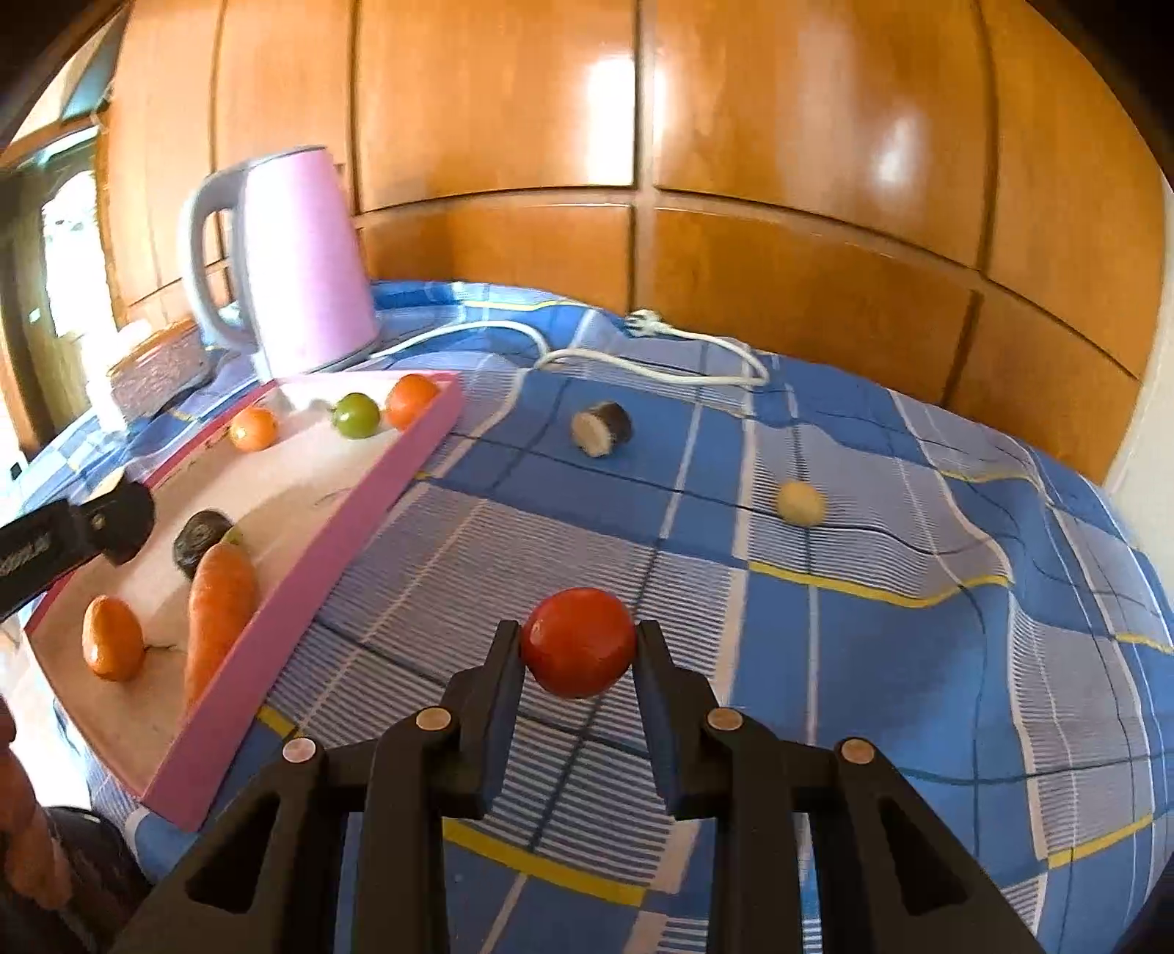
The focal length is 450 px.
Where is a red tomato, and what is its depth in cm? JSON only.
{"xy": [580, 634], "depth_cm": 10.5}
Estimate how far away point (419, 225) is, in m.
0.459
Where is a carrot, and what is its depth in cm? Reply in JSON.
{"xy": [221, 604], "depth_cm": 13.7}
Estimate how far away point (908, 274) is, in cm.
32.7
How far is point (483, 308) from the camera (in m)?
0.481
